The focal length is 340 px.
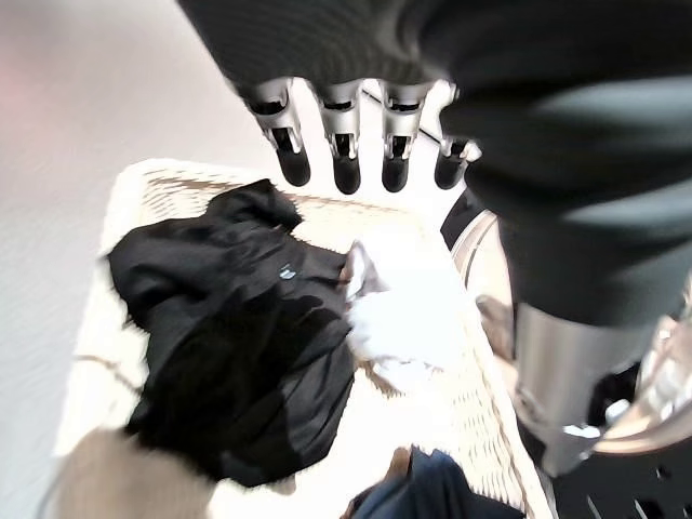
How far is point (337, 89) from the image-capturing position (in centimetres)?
9.7

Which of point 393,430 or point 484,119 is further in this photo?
point 393,430

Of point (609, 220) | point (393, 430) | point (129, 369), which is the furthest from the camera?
point (393, 430)

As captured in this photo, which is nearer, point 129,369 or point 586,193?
point 586,193

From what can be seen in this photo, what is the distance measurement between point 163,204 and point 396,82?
0.941 ft

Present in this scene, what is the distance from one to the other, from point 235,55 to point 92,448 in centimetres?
21.0

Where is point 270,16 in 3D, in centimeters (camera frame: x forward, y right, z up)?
(6.2, -1.5, 4.8)

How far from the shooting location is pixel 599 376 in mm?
78

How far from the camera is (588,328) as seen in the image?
0.069m

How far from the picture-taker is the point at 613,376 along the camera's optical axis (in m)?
0.077

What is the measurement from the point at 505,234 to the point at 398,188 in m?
0.117

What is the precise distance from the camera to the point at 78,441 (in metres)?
0.181

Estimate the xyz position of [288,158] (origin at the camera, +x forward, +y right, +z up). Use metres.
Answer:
(0.147, -0.028, 0.052)

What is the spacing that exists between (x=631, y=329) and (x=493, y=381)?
0.295 metres

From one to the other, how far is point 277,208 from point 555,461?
0.882 feet

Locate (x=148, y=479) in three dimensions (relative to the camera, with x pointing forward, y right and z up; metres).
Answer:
(0.185, -0.112, -0.109)

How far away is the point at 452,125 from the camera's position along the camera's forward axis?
6.2 centimetres

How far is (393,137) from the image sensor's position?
0.467 feet

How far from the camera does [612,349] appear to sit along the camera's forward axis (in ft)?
0.234

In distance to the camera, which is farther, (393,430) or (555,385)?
(393,430)

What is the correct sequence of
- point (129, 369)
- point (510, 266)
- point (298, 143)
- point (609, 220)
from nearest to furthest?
1. point (609, 220)
2. point (510, 266)
3. point (298, 143)
4. point (129, 369)

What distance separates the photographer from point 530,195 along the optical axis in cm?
5.8

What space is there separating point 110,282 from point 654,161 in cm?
26.6
